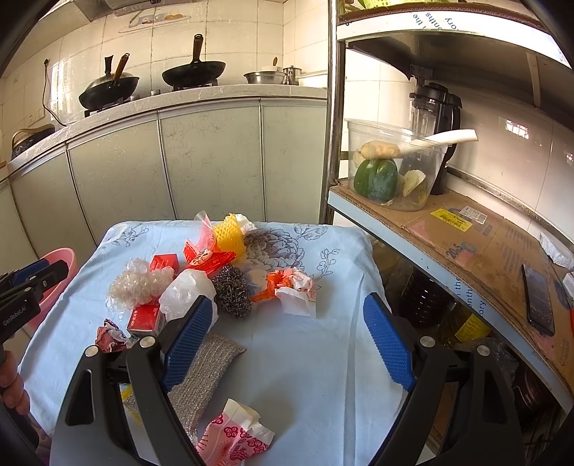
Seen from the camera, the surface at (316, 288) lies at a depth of 28.8 centimetres.
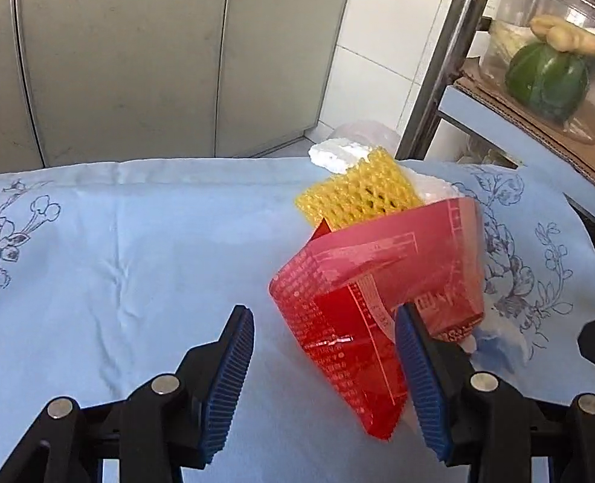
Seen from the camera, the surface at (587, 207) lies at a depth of 31.7 centimetres.
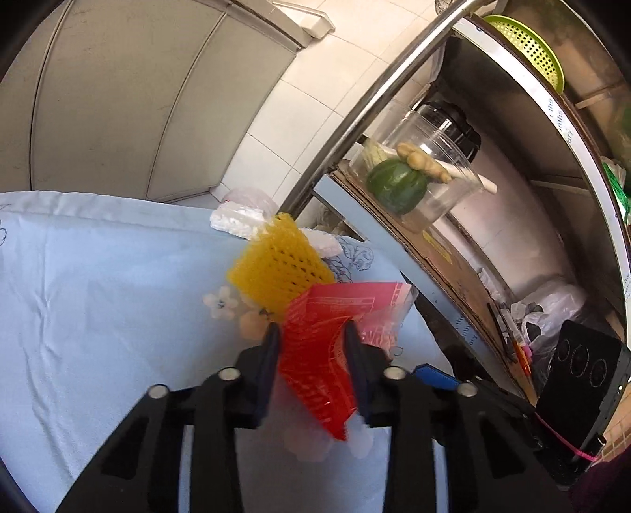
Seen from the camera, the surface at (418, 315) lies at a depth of 27.0 centimetres.
